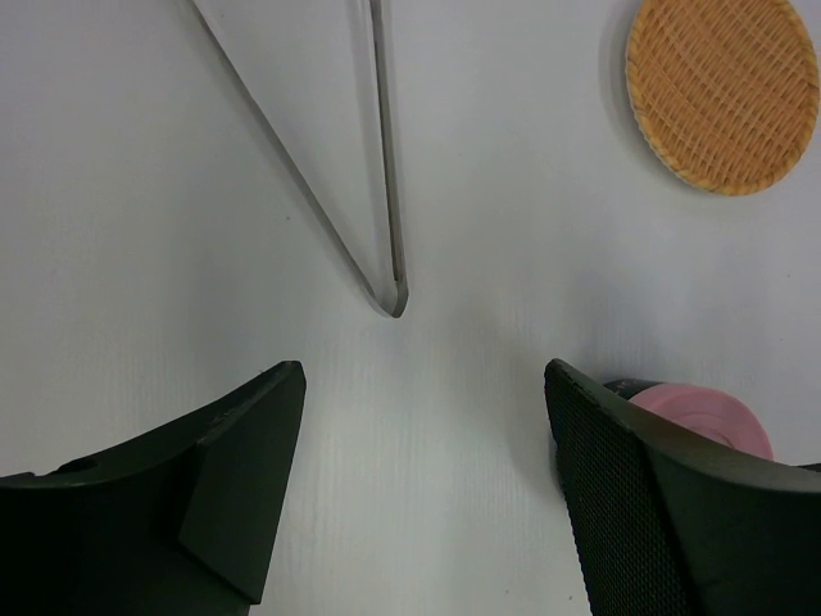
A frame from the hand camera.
Query: How much does the wrist need to advance for the fingertips to be even with the orange-brown woven plate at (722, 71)? Give it in m. Leave out the unit.
Result: 0.318
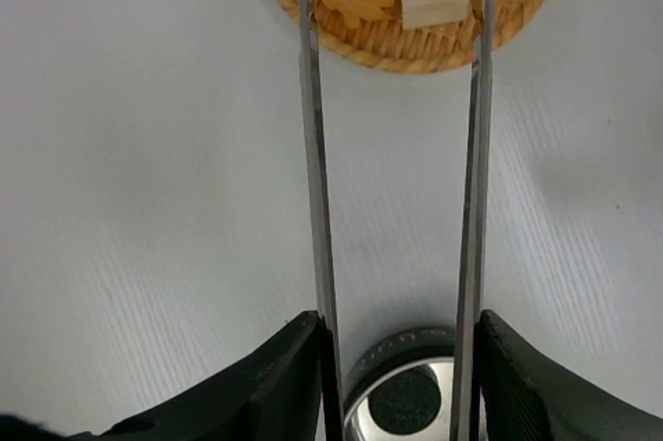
Query: How much does the wrist need to advance for the fingertips to be even with the woven plate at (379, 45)? Give it in m. Leave out the unit.
Result: 0.204
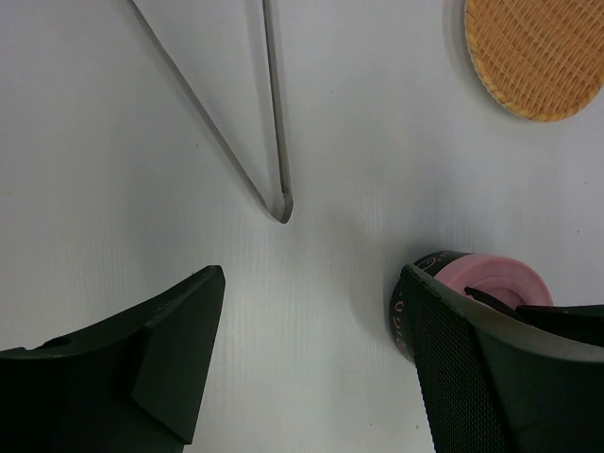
Query: How much does the wrist need to advance for the fingertips to be even with the orange-brown woven plate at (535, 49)? Give it in m. Leave out the unit.
Result: 0.290
